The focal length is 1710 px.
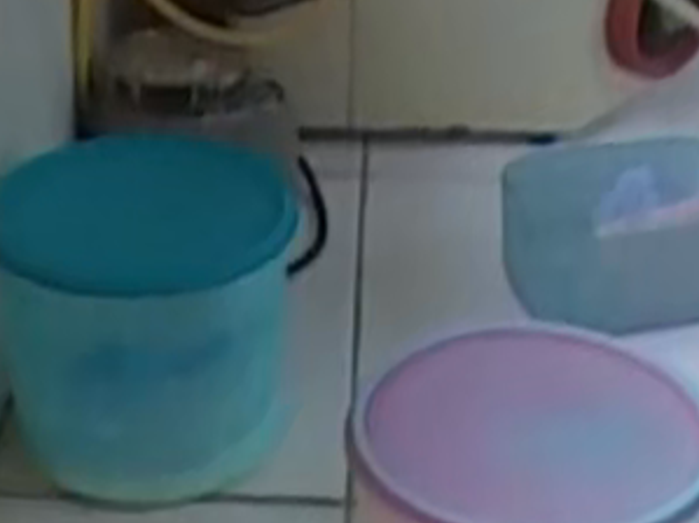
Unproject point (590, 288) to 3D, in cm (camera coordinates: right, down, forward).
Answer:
(15.0, 1.7, 105.8)

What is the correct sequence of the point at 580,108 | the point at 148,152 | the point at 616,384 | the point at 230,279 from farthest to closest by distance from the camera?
the point at 580,108
the point at 148,152
the point at 230,279
the point at 616,384

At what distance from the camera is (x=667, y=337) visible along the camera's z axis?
104.6 cm

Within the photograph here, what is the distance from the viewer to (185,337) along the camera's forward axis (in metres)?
0.92

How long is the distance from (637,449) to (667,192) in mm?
387

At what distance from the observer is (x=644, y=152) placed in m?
1.11

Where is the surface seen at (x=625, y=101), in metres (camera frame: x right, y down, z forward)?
(0.235, -0.136, 1.457)

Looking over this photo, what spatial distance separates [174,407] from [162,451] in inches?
1.10

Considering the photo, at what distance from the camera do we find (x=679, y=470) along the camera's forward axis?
2.395 feet

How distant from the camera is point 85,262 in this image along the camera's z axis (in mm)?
879

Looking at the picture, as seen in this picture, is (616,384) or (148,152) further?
(148,152)

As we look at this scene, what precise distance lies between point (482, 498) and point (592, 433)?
0.08 m

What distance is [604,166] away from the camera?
3.597 ft

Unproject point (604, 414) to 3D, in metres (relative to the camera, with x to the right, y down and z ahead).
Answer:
(0.115, 0.069, 0.766)

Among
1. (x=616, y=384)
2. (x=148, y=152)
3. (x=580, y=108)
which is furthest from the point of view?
(x=580, y=108)

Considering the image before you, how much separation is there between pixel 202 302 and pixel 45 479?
168 millimetres

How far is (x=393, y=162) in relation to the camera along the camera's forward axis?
4.329 feet

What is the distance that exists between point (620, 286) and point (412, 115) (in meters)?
0.47

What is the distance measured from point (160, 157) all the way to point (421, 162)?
14.11 inches

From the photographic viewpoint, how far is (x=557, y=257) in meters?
1.07

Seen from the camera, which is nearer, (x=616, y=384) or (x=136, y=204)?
(x=616, y=384)

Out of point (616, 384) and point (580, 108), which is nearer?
point (616, 384)

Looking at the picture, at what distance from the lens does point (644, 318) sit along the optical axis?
3.457 feet
